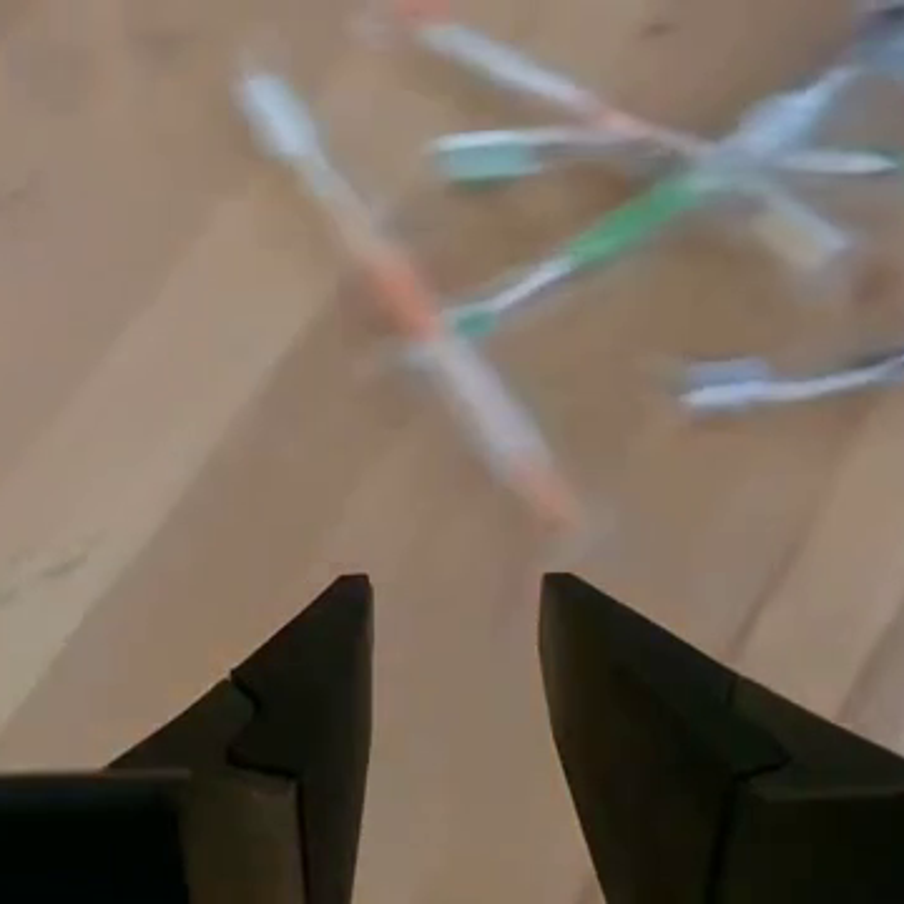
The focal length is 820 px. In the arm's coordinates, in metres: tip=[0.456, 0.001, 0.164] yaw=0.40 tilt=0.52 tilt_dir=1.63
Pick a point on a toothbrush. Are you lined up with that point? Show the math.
Toothbrush: at (500, 425)
Spot straight below the gripper: (315, 584)
Gap right in the image ≈ 0.064 m
Gap up in the image ≈ 0.054 m
Image right, in the arm's axes = (cos(yaw), sin(yaw)) = (cos(0.40), sin(0.40)) = (0.921, 0.389)
Image up, in the arm's axes = (-sin(yaw), cos(yaw)) = (-0.389, 0.921)
Move = gap right × image right + gap up × image up = 0.064 × (0.921, 0.389) + 0.054 × (-0.389, 0.921) = (0.038, 0.075) m
New position = tip + move = (0.456, 0.001) + (0.038, 0.075) = (0.494, 0.076) m
Length of the move = √(0.038² + 0.075²) = 0.084 m
Lined up (within 0.02 m)? 0.084 ≥ 0.02, so no
